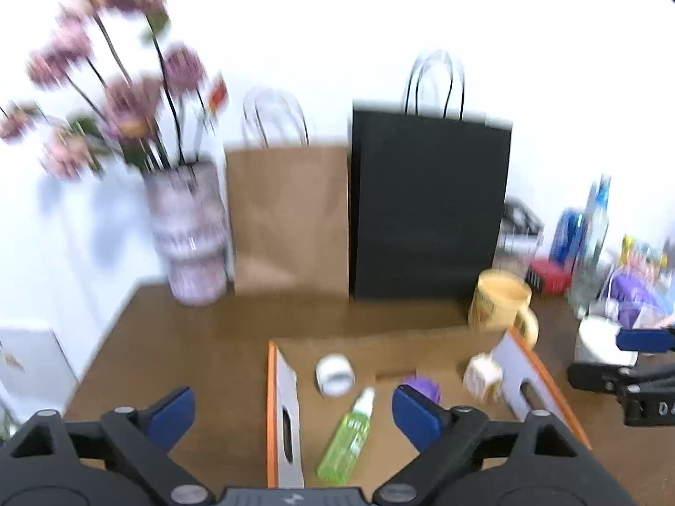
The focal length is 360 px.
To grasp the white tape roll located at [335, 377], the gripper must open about 0.046 m.
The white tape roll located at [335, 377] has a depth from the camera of 0.437 m.
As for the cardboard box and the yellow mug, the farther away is the yellow mug.
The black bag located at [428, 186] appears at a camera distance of 0.506 m.
